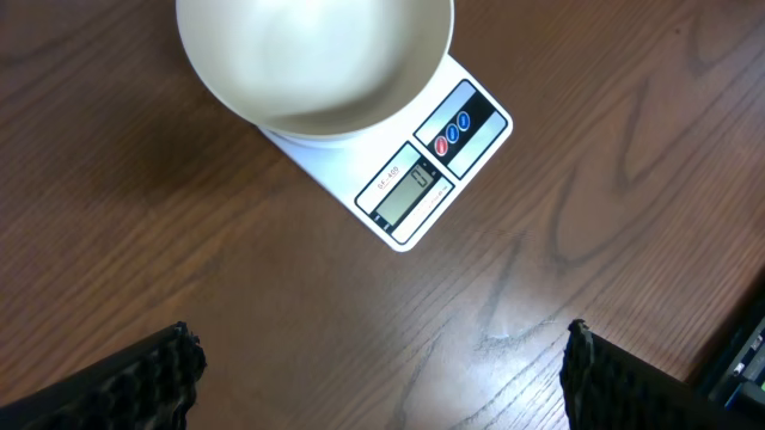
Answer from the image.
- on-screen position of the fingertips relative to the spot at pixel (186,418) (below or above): above
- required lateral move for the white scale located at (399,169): right
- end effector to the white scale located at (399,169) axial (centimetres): 23
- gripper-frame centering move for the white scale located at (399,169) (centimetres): right: 1 / down: 3
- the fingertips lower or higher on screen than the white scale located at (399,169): lower
